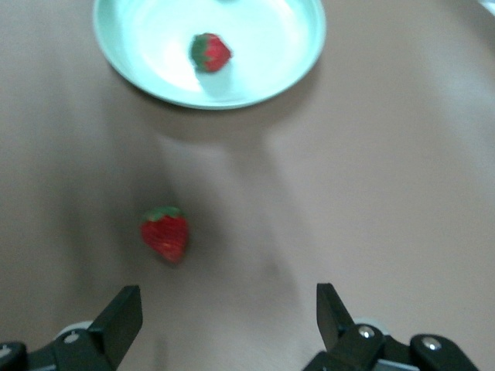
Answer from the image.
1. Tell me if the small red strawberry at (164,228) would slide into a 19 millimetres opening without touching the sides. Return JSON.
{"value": false}
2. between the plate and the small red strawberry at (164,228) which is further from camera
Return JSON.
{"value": "plate"}
